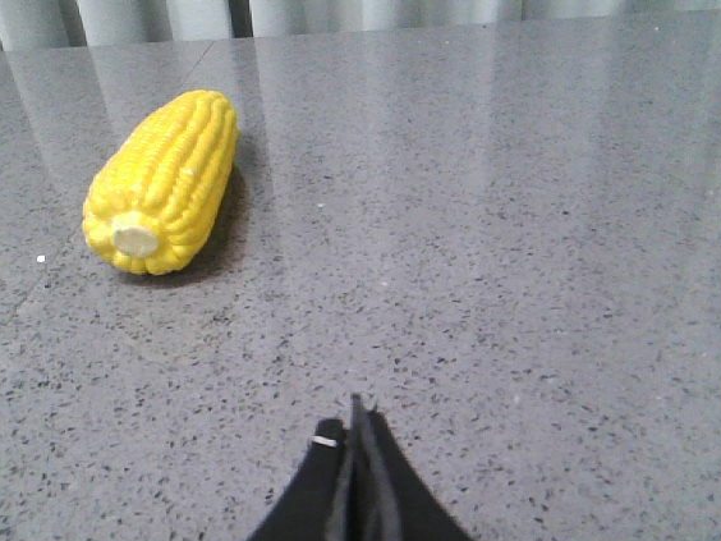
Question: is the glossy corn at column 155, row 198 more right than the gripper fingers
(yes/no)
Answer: No

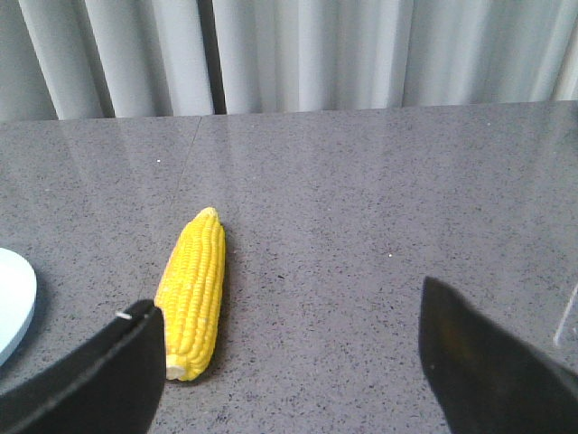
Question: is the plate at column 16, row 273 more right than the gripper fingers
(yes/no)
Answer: No

